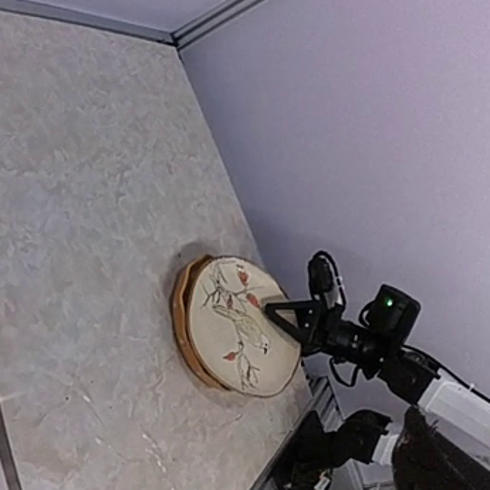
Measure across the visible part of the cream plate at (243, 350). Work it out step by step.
Actual size: about 19.5 cm
Opposite edges: (220, 257), (259, 395)
Size in pixels = sqrt((259 - 220)^2 + (395 - 257)^2) = 143 px
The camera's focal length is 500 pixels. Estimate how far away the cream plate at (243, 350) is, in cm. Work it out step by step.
Depth = focal length * actual size / size in pixels = 500 * 19.5 / 143 = 68.2 cm
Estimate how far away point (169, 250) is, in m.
0.671
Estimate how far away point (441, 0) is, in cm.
72.0
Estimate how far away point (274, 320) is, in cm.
69.4
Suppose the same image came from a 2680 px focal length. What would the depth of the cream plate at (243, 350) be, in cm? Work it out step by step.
Depth = focal length * actual size / size in pixels = 2680 * 19.5 / 143 = 365.5 cm
